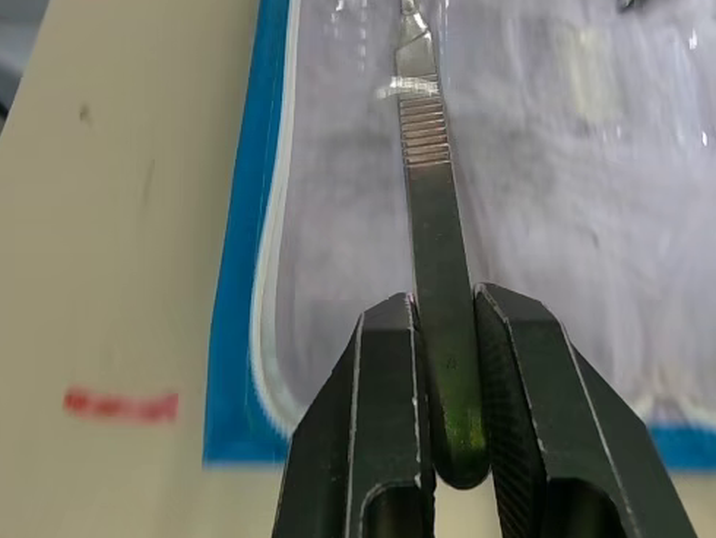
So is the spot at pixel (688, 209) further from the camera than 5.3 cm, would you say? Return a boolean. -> True
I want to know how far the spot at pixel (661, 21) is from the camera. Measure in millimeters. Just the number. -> 132
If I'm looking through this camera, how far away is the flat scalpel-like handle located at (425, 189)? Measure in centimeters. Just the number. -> 11.1
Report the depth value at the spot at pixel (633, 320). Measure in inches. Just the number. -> 4.4
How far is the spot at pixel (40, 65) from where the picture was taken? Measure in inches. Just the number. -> 4.9
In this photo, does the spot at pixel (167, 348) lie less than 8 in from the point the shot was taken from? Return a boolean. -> True
